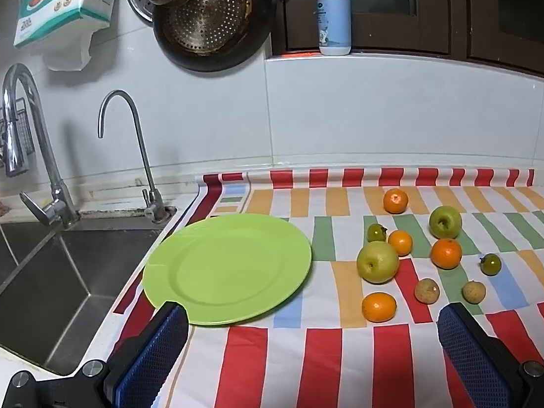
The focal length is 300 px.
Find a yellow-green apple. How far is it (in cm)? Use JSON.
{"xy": [377, 262], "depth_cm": 33.0}
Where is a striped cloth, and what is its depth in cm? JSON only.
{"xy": [317, 377], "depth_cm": 24.5}
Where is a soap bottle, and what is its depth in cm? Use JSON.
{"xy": [334, 17], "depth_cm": 44.6}
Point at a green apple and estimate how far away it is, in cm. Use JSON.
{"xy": [445, 222], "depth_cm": 40.2}
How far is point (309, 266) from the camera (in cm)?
35.3
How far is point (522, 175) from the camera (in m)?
0.56
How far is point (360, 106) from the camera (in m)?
0.53
